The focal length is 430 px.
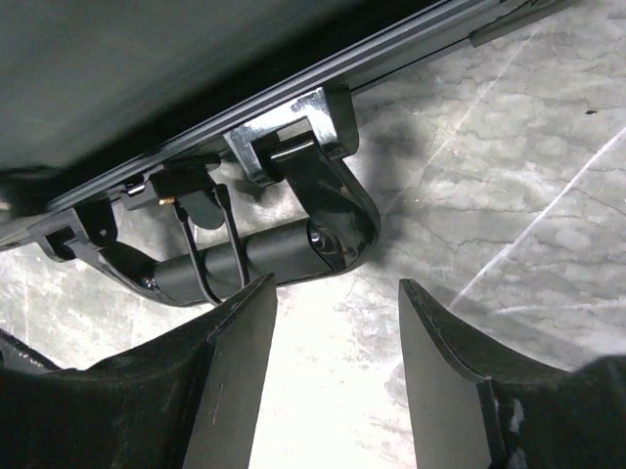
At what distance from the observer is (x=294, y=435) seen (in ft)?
0.72

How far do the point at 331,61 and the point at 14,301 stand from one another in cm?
31.7

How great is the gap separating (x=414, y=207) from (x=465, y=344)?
3.05 inches

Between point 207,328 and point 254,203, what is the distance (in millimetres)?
98

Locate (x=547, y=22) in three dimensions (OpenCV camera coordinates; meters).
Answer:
(0.069, -0.063, 0.118)

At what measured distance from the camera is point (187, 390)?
0.07 metres

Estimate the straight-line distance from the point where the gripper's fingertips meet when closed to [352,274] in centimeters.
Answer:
2.7

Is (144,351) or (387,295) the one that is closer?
(144,351)

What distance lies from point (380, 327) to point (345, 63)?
0.11 m

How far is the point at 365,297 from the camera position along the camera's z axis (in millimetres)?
175

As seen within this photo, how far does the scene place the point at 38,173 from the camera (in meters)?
0.15

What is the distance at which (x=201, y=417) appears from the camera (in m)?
0.08

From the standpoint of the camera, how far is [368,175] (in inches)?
6.29

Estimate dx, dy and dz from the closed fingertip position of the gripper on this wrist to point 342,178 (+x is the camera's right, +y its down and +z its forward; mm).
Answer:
(1, -35, -21)

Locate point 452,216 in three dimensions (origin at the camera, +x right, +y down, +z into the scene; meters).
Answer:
(0.050, -0.006, 0.148)

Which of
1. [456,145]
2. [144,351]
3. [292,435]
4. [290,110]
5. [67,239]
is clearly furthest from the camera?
[292,435]

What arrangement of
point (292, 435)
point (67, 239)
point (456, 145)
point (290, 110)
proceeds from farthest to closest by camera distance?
point (292, 435)
point (67, 239)
point (456, 145)
point (290, 110)

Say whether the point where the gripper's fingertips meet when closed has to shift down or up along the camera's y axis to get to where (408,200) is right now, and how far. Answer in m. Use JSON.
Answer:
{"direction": "up", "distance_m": 0.030}

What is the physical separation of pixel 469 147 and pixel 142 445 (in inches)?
4.88

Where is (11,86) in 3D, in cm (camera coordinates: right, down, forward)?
(-6.3, -3.1, 9.4)

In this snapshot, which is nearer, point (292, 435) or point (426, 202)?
point (426, 202)

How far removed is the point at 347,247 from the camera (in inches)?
5.80

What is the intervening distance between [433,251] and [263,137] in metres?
0.07

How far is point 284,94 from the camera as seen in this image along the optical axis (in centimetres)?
11.2

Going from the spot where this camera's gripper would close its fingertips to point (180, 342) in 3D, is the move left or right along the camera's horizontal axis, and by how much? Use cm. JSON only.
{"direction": "left", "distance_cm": 3.5}

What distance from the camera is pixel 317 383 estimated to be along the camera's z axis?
0.661 ft

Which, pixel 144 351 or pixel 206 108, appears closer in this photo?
pixel 144 351
